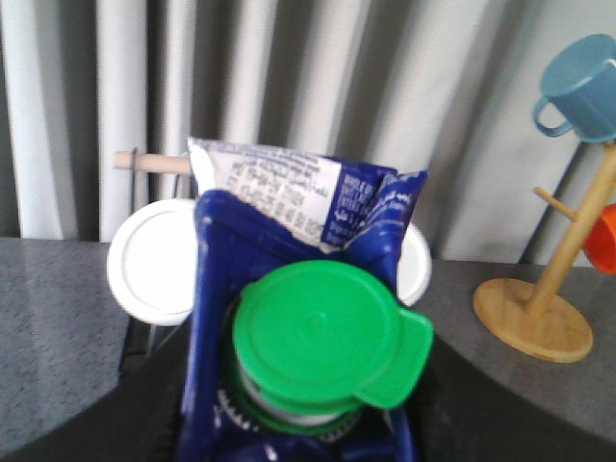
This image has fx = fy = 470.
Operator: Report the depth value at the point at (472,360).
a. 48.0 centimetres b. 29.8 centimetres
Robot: a. 48.0 centimetres
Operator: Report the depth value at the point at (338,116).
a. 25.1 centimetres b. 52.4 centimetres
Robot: b. 52.4 centimetres
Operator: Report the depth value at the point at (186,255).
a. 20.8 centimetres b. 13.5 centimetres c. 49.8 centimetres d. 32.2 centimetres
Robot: d. 32.2 centimetres
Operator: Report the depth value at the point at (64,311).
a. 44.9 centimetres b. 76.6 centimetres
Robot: a. 44.9 centimetres
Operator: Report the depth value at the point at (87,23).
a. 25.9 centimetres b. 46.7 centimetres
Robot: b. 46.7 centimetres
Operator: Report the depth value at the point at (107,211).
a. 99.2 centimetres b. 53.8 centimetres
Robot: b. 53.8 centimetres
